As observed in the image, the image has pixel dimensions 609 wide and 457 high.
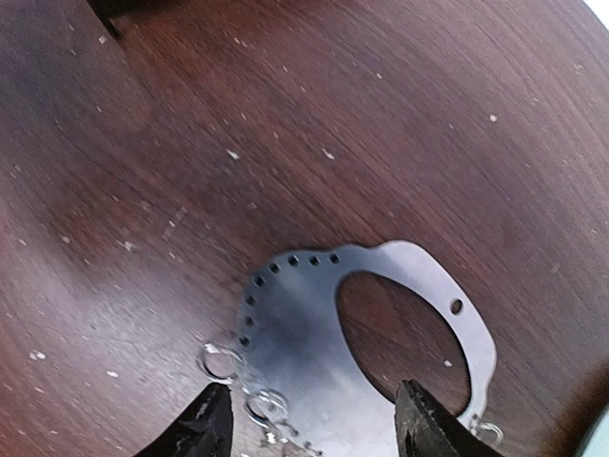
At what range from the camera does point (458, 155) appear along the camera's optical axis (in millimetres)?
169

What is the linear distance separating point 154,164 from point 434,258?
0.500 feet

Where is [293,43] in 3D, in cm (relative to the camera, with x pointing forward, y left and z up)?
(16.3, 0.9, 10.3)

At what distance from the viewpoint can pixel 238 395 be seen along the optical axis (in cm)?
14.3

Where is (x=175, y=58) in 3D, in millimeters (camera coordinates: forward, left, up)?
(154, 75, 94)

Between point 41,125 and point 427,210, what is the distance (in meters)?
0.230

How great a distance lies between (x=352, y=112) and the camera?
16.3 cm

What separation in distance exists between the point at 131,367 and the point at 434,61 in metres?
0.245

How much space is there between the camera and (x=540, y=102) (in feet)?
0.602

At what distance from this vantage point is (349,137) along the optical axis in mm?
161

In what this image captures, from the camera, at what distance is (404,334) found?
15.6 centimetres

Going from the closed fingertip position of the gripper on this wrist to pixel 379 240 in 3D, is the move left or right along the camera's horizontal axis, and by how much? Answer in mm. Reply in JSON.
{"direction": "right", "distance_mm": 33}

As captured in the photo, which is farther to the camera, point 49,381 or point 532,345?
point 532,345

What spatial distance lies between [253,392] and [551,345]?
7.69 inches

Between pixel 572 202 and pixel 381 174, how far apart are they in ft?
0.508

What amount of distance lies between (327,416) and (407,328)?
0.062 metres

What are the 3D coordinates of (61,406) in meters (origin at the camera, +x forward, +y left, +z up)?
(0.128, 0.143, -0.104)

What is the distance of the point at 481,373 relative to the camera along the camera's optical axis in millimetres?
160

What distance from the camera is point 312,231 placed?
15.5 cm

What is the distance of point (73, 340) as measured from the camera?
134mm

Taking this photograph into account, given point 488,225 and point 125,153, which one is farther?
point 488,225

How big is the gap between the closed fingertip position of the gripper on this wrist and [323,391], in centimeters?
6.4

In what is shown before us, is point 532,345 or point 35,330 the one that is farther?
point 532,345

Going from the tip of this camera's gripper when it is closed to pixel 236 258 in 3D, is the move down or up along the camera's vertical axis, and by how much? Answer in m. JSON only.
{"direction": "up", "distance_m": 0.039}

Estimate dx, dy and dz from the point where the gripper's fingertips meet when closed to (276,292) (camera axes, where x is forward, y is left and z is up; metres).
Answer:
(0.058, 0.017, 0.023)
